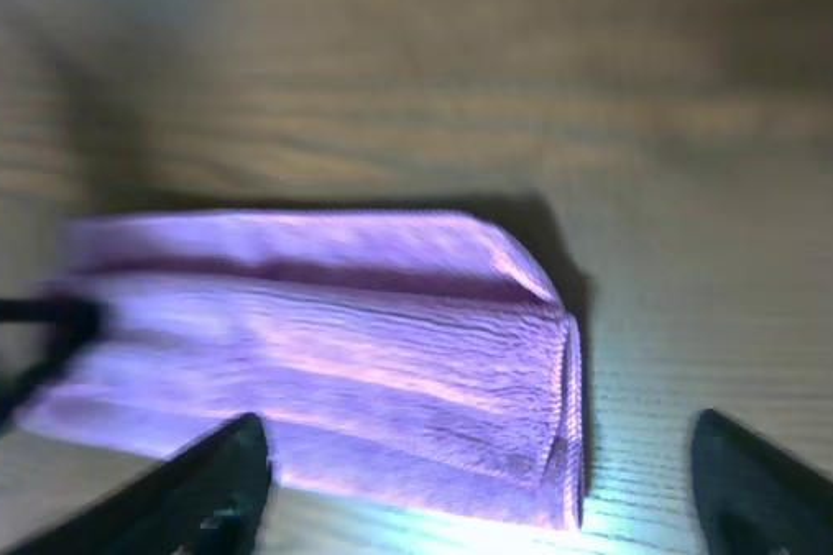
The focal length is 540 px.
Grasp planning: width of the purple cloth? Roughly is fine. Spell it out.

fourteen centimetres

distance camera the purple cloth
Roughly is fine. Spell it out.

twenty-three centimetres

